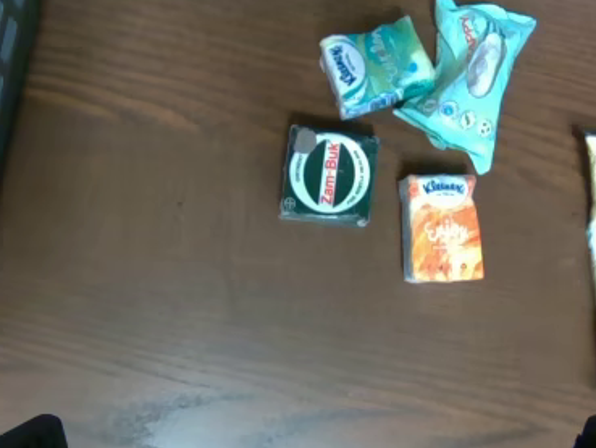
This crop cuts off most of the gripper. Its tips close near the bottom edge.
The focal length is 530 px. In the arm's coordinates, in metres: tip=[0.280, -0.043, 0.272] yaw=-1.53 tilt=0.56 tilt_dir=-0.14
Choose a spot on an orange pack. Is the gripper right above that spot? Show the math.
Orange pack: at (440, 217)
Going straight down, the gripper lands at: (271, 345)
Gap right in the picture ≈ 0.112 m
Gap up in the picture ≈ 0.089 m
Picture right, in the arm's axes = (cos(yaw), sin(yaw)) = (cos(-1.53), sin(-1.53)) = (0.041, -0.999)
Picture up, in the arm's axes = (-sin(yaw), cos(yaw)) = (0.999, 0.041)
Move = gap right · picture right + gap up · picture up = 0.112 · (0.041, -0.999) + 0.089 · (0.999, 0.041) = (0.094, -0.108) m
New position = tip + move = (0.280, -0.043) + (0.094, -0.108) = (0.374, -0.151) m
Distance to move = √(0.094² + (-0.108)²) = 0.143 m
Lined up (within 0.02 m)? 0.143 ≥ 0.02, so no
